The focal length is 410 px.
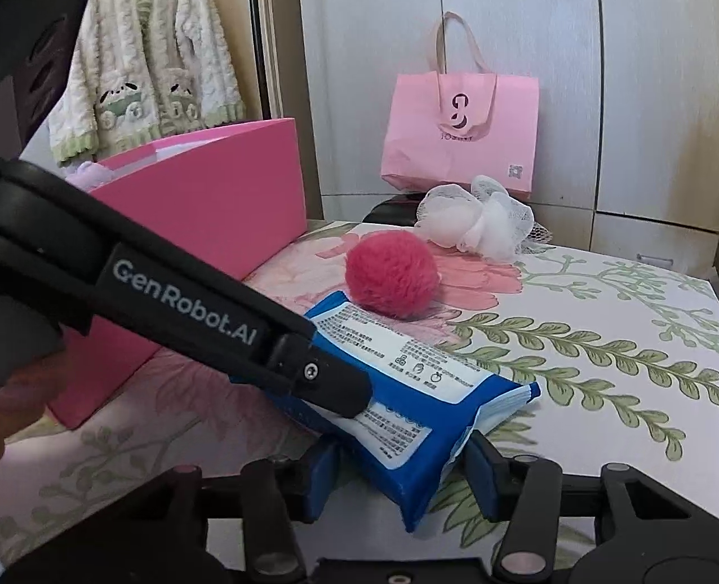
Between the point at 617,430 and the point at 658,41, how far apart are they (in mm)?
931

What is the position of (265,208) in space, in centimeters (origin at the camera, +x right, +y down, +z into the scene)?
(-7.7, -6.9, 33.5)

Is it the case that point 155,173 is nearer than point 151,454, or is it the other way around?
point 151,454

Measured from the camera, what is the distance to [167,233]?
0.792 ft

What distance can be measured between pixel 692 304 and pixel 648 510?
0.25 m

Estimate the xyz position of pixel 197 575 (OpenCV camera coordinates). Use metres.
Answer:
(-0.025, 0.039, 0.047)

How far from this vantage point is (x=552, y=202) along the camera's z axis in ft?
2.93

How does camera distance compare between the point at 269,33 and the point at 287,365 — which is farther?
the point at 269,33

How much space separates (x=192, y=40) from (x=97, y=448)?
1.17 m

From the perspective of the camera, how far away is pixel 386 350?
175mm

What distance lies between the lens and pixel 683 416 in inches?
5.90

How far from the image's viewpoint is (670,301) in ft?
0.79

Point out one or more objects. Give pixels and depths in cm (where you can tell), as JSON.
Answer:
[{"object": "pink box", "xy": [212, 191], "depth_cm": 27.3}, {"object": "knitted cardigan", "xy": [150, 50], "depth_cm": 88.2}, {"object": "pink paper bag", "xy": [460, 129], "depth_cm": 79.3}, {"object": "blue wipes pack", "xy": [420, 399], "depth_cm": 14.2}, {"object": "flowered table", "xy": [617, 354], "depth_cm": 19.6}, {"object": "white mesh puff", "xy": [476, 219]}]

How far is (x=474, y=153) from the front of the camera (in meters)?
0.78

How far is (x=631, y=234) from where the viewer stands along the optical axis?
0.84 m

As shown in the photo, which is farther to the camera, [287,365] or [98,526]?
[287,365]

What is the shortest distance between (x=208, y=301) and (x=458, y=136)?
81.0 centimetres

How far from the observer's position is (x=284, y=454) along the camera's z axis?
0.546ft
